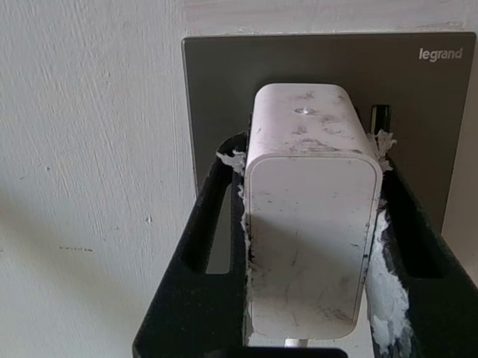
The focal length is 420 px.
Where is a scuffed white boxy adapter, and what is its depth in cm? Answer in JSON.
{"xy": [313, 169], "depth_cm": 9.6}
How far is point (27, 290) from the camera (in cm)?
18.8
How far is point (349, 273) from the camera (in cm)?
10.7
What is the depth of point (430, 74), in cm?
13.8
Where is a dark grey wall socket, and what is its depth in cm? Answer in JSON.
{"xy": [402, 70], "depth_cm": 13.8}
